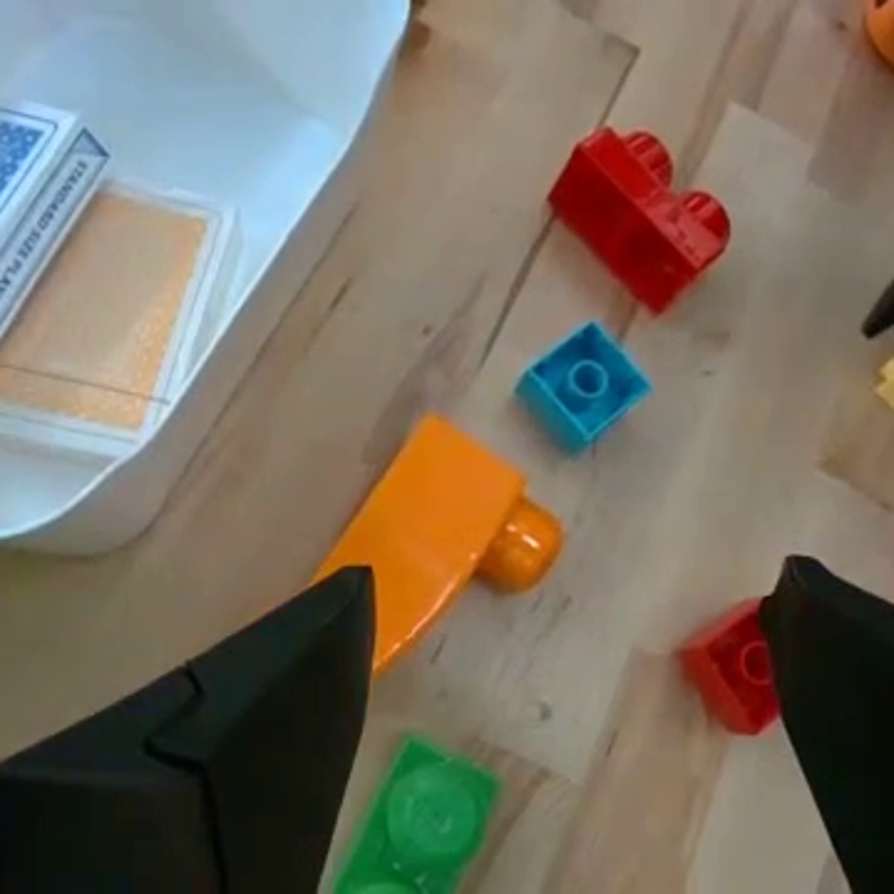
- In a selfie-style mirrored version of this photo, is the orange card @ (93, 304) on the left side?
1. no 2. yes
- 1
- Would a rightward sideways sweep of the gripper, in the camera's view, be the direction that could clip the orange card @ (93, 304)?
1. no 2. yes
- 1
